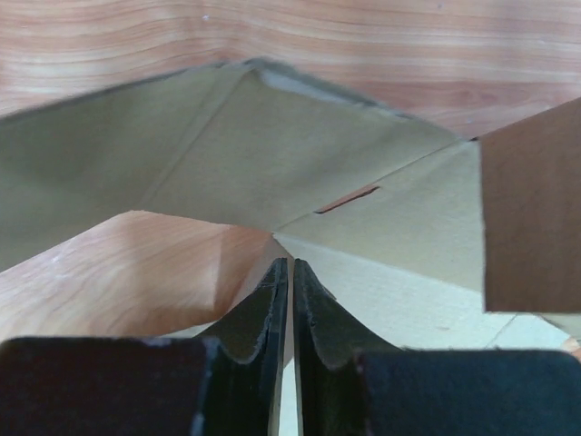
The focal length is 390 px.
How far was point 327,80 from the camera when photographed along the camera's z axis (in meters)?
0.19

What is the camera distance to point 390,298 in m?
0.22

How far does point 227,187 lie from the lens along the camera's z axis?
0.595ft

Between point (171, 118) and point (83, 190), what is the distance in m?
0.05

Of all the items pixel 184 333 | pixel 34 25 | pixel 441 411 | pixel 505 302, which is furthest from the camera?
pixel 184 333

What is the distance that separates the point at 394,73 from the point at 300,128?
6.3 cm

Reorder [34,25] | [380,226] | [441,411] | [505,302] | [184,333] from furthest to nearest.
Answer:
[380,226]
[184,333]
[34,25]
[505,302]
[441,411]

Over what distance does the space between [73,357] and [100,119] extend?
0.15 meters

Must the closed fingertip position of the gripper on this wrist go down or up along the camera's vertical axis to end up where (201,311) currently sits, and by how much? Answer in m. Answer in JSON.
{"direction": "down", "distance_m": 0.025}

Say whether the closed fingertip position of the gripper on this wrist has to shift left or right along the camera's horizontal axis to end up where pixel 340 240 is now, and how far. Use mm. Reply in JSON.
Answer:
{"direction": "right", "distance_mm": 27}

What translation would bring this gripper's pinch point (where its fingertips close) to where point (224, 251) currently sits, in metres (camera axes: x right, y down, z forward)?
(-0.030, -0.003, 0.036)

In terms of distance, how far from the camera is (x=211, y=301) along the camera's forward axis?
0.19 meters

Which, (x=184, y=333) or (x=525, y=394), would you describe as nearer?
(x=525, y=394)

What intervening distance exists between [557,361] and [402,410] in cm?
1.5

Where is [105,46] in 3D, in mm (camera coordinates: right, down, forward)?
(-72, -67, 153)

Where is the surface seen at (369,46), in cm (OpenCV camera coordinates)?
(4.0, -8.6, 19.7)

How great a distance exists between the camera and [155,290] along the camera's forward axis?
6.91 inches

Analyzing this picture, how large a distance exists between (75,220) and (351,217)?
126 millimetres

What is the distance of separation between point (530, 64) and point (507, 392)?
0.889 feet

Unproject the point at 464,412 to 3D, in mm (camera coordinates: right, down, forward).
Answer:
(14, 15, 30)

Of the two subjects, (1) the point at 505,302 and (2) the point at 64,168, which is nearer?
(1) the point at 505,302

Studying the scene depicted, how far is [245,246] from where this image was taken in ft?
0.62

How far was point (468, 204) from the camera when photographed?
0.21 meters

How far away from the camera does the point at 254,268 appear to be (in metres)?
0.19

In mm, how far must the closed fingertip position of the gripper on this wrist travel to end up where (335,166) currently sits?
66

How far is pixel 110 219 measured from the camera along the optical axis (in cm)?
16.4

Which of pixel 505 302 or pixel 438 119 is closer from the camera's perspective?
pixel 505 302
